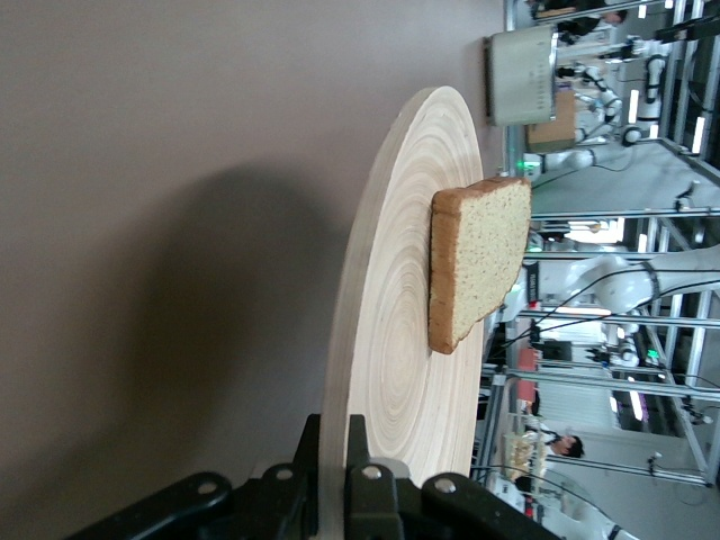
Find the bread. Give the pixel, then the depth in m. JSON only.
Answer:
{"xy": [478, 259], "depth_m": 0.270}

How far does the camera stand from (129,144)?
0.627 feet

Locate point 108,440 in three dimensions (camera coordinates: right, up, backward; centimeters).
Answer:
(-10.8, -7.0, -18.3)

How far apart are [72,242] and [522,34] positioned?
133.9 centimetres

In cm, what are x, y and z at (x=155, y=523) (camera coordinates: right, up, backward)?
(-4.6, -5.5, -9.5)

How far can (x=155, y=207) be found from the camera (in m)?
0.20

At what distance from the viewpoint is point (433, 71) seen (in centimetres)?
69.6

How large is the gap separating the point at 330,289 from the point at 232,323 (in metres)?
0.13

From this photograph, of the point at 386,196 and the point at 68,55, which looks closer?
the point at 386,196

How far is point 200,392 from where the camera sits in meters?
0.23

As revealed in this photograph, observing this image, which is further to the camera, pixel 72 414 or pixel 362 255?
pixel 72 414

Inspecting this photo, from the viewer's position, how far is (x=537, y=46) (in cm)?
117.9

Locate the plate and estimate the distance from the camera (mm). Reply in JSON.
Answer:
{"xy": [394, 316], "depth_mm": 211}

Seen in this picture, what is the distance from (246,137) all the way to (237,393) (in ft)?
0.51

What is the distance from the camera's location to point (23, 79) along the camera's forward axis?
15.2cm

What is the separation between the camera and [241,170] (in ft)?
0.86

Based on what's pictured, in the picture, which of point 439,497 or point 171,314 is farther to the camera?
point 171,314

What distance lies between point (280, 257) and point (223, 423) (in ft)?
0.37

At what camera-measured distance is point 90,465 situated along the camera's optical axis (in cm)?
17.6
